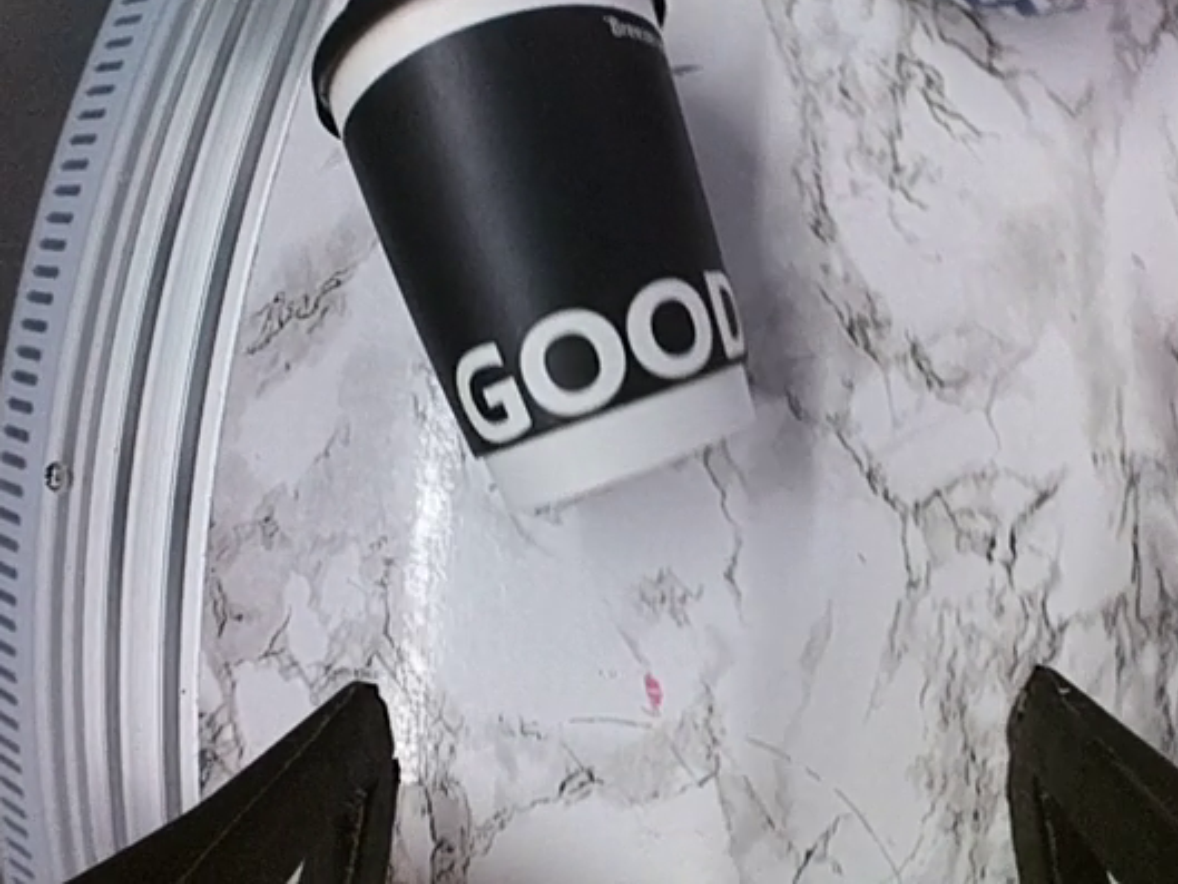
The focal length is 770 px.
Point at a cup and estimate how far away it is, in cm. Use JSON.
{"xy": [493, 76], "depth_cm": 13.6}
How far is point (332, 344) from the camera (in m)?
0.213
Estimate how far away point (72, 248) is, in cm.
22.5
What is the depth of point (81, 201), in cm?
22.8
